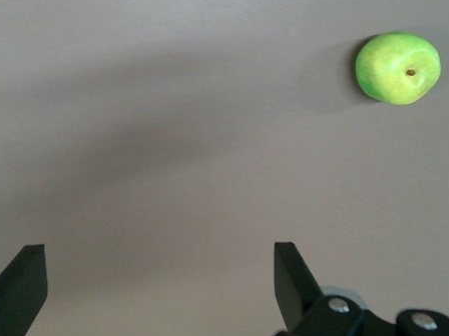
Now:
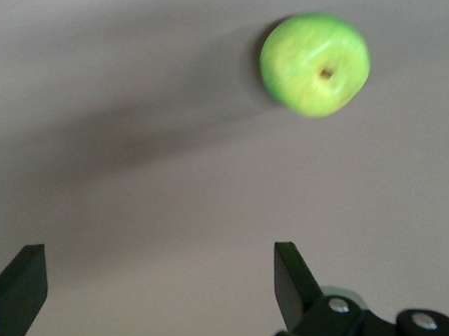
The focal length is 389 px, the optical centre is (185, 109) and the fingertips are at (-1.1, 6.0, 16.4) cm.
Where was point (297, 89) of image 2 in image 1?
[390, 83]
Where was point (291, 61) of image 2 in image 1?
[386, 63]
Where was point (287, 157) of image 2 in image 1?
[369, 143]
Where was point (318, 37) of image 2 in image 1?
[406, 46]
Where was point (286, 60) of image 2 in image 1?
[383, 62]
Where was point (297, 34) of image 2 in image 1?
[390, 44]
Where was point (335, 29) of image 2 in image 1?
[418, 40]
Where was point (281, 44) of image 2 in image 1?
[378, 51]
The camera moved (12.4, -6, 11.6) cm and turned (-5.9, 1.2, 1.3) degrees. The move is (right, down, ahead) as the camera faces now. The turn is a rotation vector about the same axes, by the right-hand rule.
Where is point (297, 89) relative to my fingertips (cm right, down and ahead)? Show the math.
Match in image 1: (390, 83)
Lens distortion: small
Corrected for the turn = (390, 83) rotated by (5.9, -1.2, -1.3) degrees = (381, 38)
Shift in x = 381 - 297 = 84 px
Pixels from centre = 381 - 185 = 196 px
Depth = (focal length · move right - pixels from centre · move ahead) / shift = (389 · 12.4 - 196 · 11.6) / 84 = (4823.6 - 2273.6) / 84 = 2550 / 84 = 30.4 cm
Right of the camera = (x - centre x) · depth / focal length = (297 - 185) · 30.4 / 389 = 8.8 cm
Down from the camera = (y - centre y) · depth / focal length = (89 - 109) · 30.4 / 389 = -1.6 cm
From the fingertips = (right, down, depth) - fingertips = (8.8, -1.6, 30.4) - (-1.1, 6.0, 16.4) = (9.9, -7.6, 14.0) cm
Between the fingers? no
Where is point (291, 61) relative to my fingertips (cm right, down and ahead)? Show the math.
Match in image 1: (386, 63)
Lens distortion: small
Corrected for the turn = (386, 63) rotated by (5.9, -1.2, -1.3) degrees = (378, 18)
Shift in x = 378 - 291 = 87 px
Pixels from centre = 378 - 185 = 193 px
Depth = (focal length · move right - pixels from centre · move ahead) / shift = (389 · 12.4 - 193 · 11.6) / 87 = (4823.6 - 2238.8) / 87 = 2584.8 / 87 = 29.7 cm
Right of the camera = (x - centre x) · depth / focal length = (291 - 185) · 29.7 / 389 = 8.1 cm
Down from the camera = (y - centre y) · depth / focal length = (61 - 109) · 29.7 / 389 = -3.7 cm
From the fingertips = (right, down, depth) - fingertips = (8.1, -3.7, 29.7) - (-1.1, 6.0, 16.4) = (9.2, -9.7, 13.3) cm
Between the fingers? no
